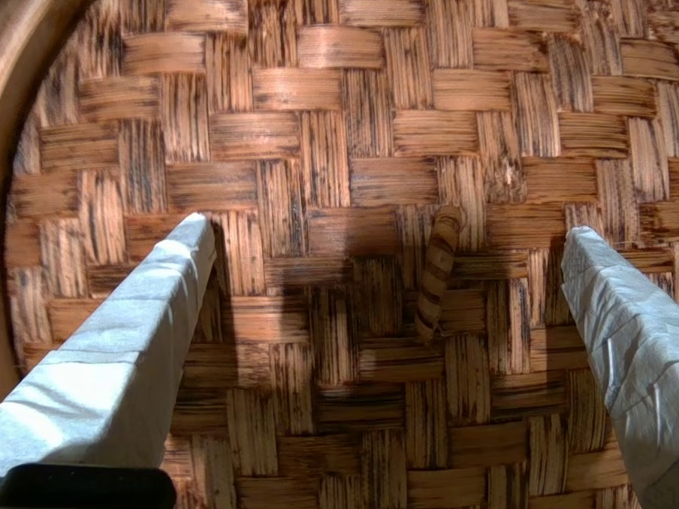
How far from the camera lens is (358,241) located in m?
0.138

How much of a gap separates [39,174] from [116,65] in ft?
0.124

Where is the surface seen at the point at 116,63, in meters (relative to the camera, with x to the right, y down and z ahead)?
(-0.062, -0.054, 0.139)

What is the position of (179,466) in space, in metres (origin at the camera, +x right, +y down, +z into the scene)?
(-0.046, 0.061, 0.140)

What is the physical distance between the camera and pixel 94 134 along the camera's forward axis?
0.138 metres

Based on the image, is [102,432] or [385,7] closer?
[102,432]

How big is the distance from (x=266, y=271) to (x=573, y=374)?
9.6 cm

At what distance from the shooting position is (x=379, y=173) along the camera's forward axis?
5.44 inches

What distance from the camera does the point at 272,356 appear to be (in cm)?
13.8

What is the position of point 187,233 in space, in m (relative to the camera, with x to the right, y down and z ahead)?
(-0.040, -0.005, 0.129)

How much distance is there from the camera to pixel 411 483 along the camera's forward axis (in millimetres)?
143

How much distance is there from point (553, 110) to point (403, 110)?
0.147 feet

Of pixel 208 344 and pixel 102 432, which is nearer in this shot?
pixel 102 432

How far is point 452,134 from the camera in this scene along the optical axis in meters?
0.140

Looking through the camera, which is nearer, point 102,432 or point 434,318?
point 102,432

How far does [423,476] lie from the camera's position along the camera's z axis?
142 mm

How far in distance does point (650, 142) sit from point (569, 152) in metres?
0.027

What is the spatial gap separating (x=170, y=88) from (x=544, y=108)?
107 mm

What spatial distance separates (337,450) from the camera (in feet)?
0.461

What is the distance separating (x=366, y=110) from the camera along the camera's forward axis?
13.8cm

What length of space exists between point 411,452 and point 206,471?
59 mm
